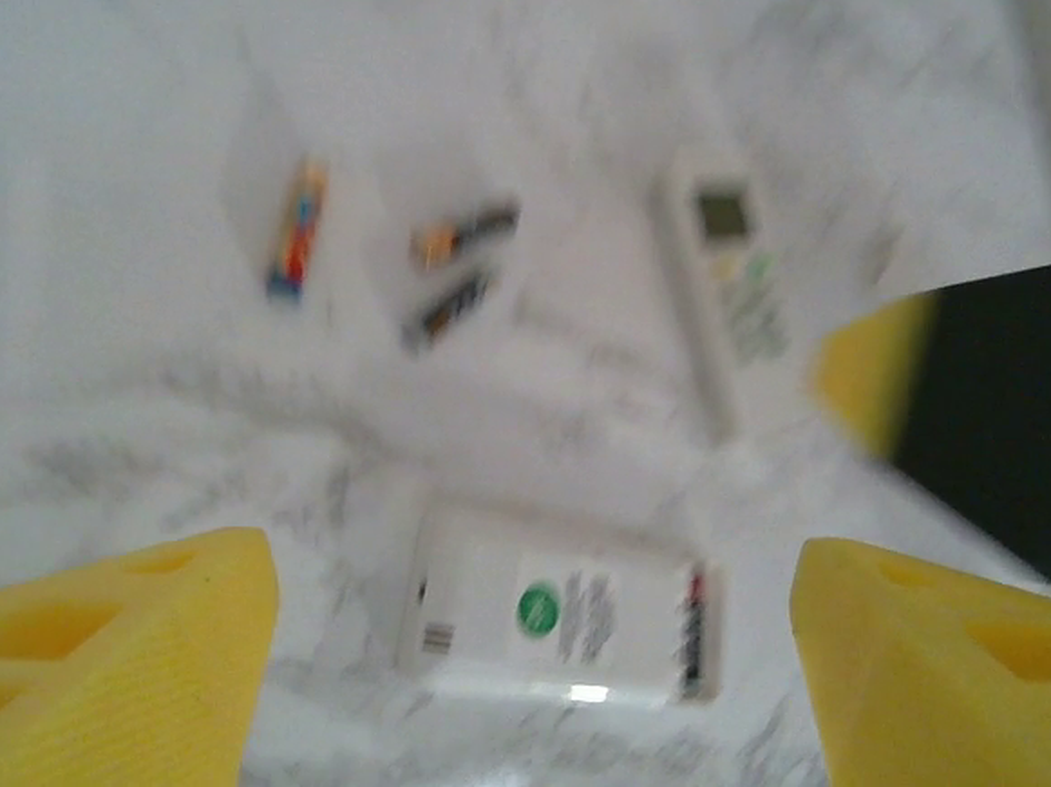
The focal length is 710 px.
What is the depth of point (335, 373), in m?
0.220
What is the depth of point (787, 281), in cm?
36.0
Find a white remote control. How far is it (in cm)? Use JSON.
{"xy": [710, 208], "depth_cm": 31.1}
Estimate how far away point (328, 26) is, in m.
0.243
